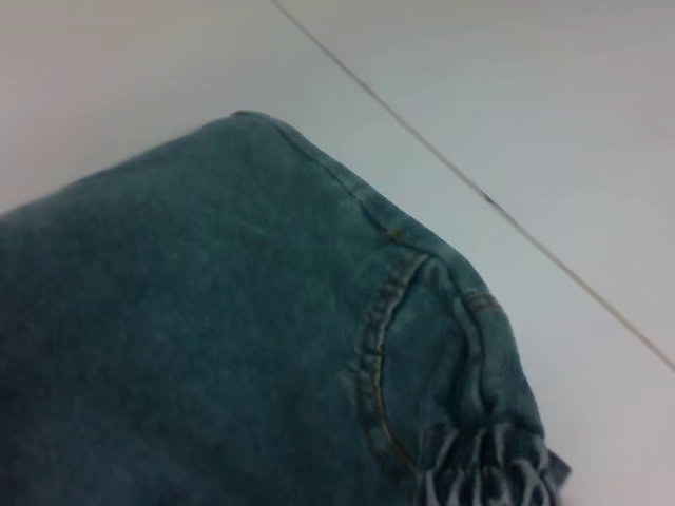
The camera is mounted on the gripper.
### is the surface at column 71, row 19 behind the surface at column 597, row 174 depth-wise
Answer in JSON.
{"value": false}

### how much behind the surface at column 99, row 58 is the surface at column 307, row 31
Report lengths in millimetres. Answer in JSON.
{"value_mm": 80}

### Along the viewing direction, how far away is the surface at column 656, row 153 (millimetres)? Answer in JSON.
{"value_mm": 480}

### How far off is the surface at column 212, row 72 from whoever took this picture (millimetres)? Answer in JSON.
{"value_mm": 372}

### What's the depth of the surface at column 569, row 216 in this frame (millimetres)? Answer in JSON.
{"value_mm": 400}

